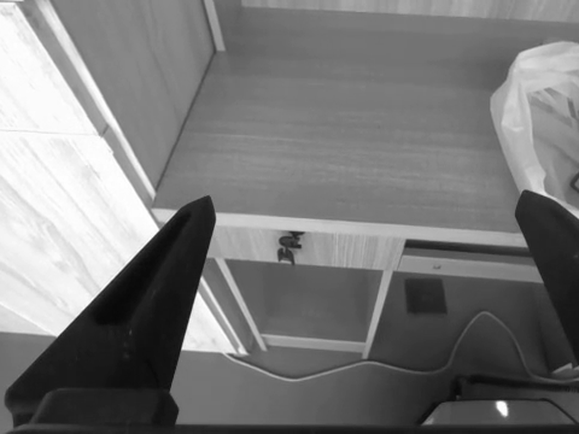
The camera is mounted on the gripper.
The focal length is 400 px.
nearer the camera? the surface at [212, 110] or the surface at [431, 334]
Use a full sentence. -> Of the surface at [431, 334] and the surface at [212, 110], the one nearer the lens is the surface at [212, 110].
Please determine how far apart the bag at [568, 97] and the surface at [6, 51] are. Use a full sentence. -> Measured point to point, the bag at [568, 97] and the surface at [6, 51] are 66.7 cm apart.
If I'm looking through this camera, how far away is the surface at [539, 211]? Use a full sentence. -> The distance from the camera to the surface at [539, 211] is 11.0 cm.
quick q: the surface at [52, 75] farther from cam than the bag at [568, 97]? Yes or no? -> No.
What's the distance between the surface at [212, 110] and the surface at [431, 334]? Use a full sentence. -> The surface at [431, 334] lies at a distance from the surface at [212, 110] of about 84.1 cm.
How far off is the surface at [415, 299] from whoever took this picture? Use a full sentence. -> In this image, the depth of the surface at [415, 299] is roughly 112.8 cm.
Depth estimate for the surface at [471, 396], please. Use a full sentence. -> The estimated depth of the surface at [471, 396] from the camera is 97.1 cm.
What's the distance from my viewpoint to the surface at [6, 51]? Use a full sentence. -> In this image, the depth of the surface at [6, 51] is roughly 35.5 cm.
